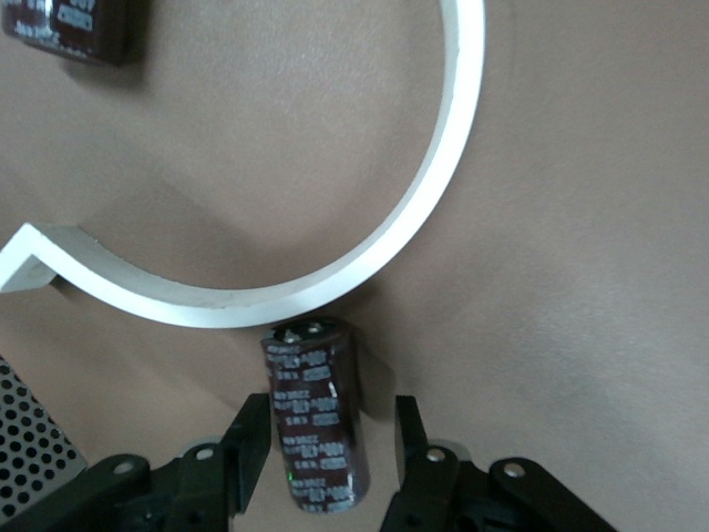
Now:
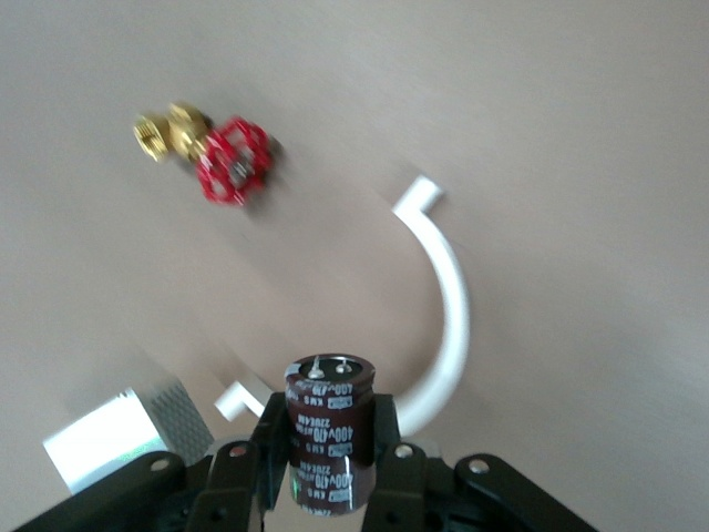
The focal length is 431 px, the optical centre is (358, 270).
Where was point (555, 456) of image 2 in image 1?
[609, 324]
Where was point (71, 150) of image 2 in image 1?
out of view
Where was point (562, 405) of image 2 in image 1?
[626, 235]
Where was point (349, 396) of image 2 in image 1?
moved
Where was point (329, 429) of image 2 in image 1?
moved
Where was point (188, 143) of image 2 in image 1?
out of view
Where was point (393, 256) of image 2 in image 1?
out of view
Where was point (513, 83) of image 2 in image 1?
out of view
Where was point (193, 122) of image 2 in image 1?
out of view
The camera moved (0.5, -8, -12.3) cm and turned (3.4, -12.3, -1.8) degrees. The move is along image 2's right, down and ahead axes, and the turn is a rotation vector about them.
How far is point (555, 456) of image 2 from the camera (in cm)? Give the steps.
In image 1: (609, 324)
Lens distortion: small
Without the rotation = (609, 324) rotated by (-3.4, 12.3, 1.8) degrees = (754, 373)
Shift in x = 754 - 555 = 199 px
Pixels from centre = 754 - 358 = 396 px
Depth = (focal length × move right - pixels from centre × move ahead) / shift = (431 × 0.5 - 396 × (-12.3)) / 199 = (215.5 - (-4870.8)) / 199 = 5086.3 / 199 = 25.6 cm
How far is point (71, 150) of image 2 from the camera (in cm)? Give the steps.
In image 1: out of view, so can't triangulate
Estimated depth ≈ 30.6 cm
